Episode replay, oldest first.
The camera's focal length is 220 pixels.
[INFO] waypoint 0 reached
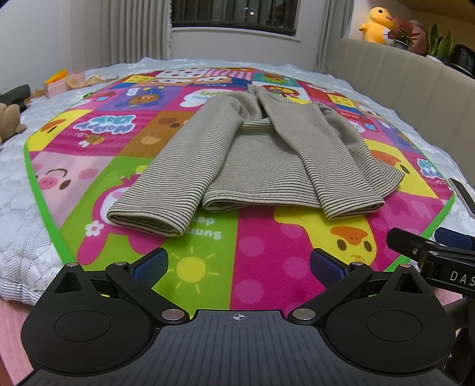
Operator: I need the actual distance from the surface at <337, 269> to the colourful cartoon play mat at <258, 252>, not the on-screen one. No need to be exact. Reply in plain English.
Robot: ~0.10 metres
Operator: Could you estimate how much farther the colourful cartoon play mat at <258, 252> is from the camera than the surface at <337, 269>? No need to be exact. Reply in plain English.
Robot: 0.09 metres.
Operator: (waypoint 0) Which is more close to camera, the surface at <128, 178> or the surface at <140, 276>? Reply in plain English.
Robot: The surface at <140, 276> is the nearer one.
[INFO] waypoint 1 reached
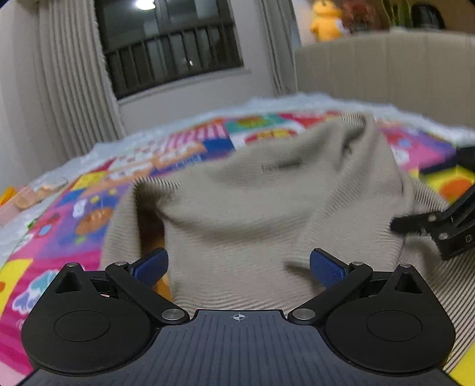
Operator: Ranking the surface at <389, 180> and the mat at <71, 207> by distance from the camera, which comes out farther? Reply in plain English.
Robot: My answer is the mat at <71, 207>.
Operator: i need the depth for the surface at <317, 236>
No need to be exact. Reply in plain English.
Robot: 0.17 metres.
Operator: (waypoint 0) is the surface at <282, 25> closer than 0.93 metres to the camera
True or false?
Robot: False
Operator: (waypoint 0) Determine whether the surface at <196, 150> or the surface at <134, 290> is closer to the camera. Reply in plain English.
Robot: The surface at <134, 290> is nearer the lens.
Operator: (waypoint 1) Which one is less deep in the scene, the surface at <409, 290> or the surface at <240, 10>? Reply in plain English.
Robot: The surface at <409, 290> is nearer.
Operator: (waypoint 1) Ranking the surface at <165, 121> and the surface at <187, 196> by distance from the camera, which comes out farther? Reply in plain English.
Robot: My answer is the surface at <165, 121>.
